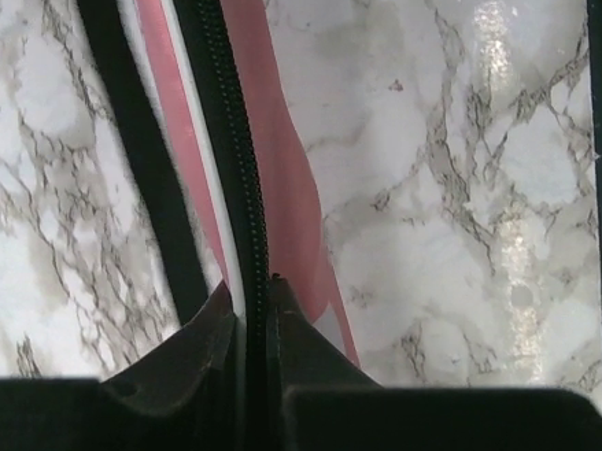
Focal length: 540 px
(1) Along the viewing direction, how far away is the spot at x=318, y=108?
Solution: 32.7 centimeters.
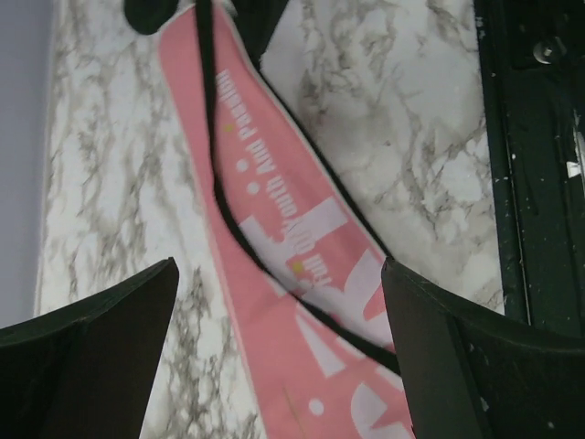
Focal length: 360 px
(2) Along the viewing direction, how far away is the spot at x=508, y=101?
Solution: 39.0 centimeters.
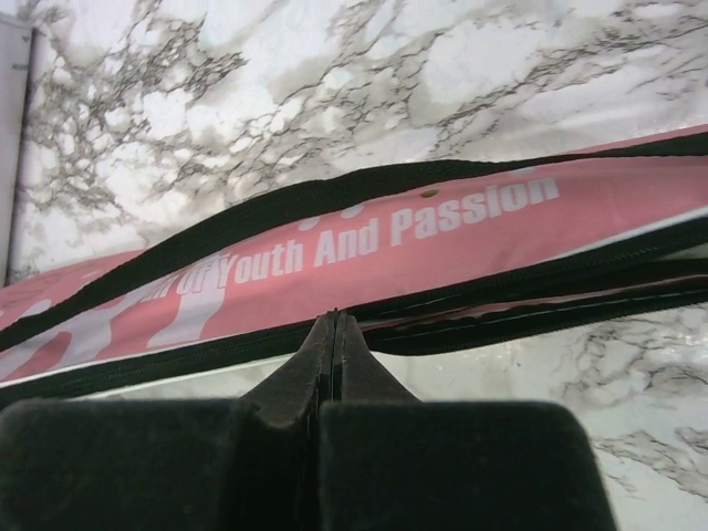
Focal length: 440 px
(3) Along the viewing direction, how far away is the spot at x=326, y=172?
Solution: 30.2 centimeters.
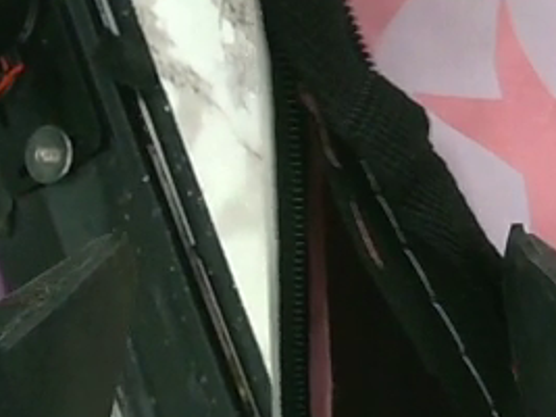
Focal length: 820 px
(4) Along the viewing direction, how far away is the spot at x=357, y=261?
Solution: 14.7 centimeters.
